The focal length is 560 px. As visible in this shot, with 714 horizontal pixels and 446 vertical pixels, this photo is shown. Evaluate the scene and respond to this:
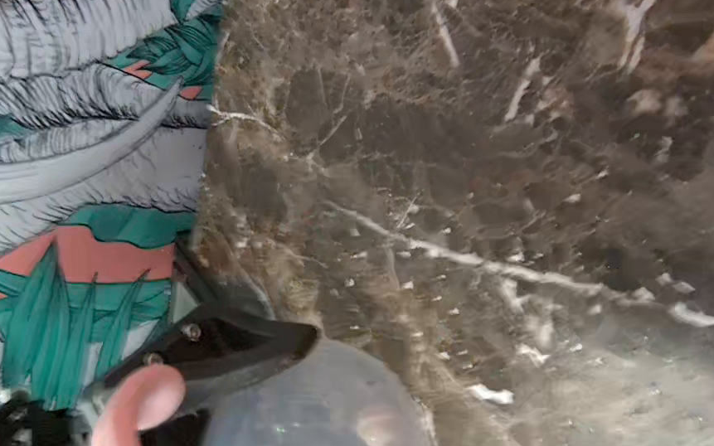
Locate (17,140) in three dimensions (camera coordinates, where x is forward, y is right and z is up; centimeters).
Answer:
(59.9, -40.2, 9.0)

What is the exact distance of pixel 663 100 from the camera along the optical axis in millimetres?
308

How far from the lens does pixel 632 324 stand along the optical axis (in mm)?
328

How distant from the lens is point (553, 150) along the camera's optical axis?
353mm

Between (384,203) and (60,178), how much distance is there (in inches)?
17.21

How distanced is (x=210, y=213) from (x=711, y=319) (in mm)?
542

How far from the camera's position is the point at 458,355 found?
41.8 cm

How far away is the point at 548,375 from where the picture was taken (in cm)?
36.7

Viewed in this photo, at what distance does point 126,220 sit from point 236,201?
19.4cm

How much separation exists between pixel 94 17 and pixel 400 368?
0.50 meters

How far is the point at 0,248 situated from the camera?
633mm

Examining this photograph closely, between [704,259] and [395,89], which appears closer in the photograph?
[704,259]

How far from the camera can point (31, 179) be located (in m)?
0.63

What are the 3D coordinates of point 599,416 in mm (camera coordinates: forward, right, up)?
(345, 132, -101)

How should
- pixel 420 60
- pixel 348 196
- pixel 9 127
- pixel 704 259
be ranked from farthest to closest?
pixel 9 127 > pixel 348 196 > pixel 420 60 > pixel 704 259

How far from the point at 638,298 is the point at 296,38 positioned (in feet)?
1.19

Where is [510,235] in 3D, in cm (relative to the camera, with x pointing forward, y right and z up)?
(37.9, 9.4, -0.7)

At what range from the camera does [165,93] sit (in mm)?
695

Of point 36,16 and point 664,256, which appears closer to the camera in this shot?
point 664,256

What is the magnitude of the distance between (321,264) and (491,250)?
0.19 metres

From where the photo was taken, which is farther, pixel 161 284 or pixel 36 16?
pixel 161 284

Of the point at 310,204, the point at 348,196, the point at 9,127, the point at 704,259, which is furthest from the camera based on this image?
the point at 9,127

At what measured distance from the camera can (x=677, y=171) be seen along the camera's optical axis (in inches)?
12.04
